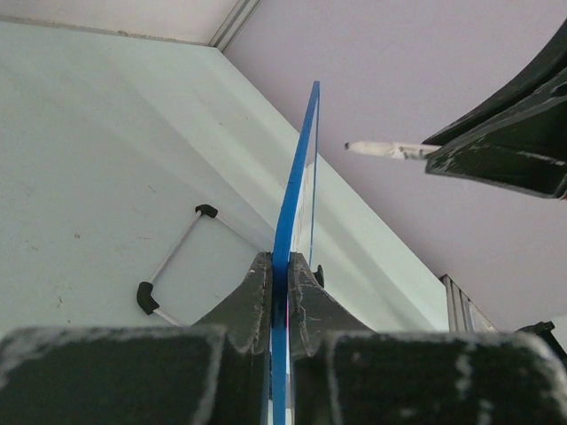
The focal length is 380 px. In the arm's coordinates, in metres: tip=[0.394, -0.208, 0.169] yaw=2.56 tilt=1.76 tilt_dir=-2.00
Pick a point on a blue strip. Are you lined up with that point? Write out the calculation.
Blue strip: at (283, 236)
Spot straight below the gripper: (106, 424)
Error right in the picture ≈ -0.008 m (measured parallel to the ground, though from here the point appears right of the landing spot)
Error up in the picture ≈ -0.002 m
Picture right, in the arm's axes = (cos(yaw), sin(yaw)) = (cos(2.56), sin(2.56)) = (-0.836, 0.549)
Picture up, in the arm's axes = (-sin(yaw), cos(yaw)) = (-0.549, -0.836)
Move = error right × picture right + error up × picture up = -0.008 × (-0.836, 0.549) + (-0.002) × (-0.549, -0.836) = (0.008, -0.003) m
Target = tip + move = (0.394, -0.208) + (0.008, -0.003) = (0.402, -0.211) m
Distance to move = √(0.008² + (-0.003)²) = 0.009 m
Lined up (within 0.02 m)? 0.009 < 0.02, so yes
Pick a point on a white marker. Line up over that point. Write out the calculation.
White marker: at (400, 150)
Spot straight below the gripper: (106, 424)
Error right in the picture ≈ 0.063 m
Error up in the picture ≈ 0.110 m
Picture right, in the arm's axes = (cos(yaw), sin(yaw)) = (cos(2.56), sin(2.56)) = (-0.836, 0.549)
Picture up, in the arm's axes = (-sin(yaw), cos(yaw)) = (-0.549, -0.836)
Move = error right × picture right + error up × picture up = 0.063 × (-0.836, 0.549) + 0.110 × (-0.549, -0.836) = (-0.113, -0.057) m
Target = tip + move = (0.394, -0.208) + (-0.113, -0.057) = (0.281, -0.265) m
Distance to move = √((-0.113)² + (-0.057)²) = 0.127 m
Already lined up (within 0.02 m)? 0.127 ≥ 0.02, so no
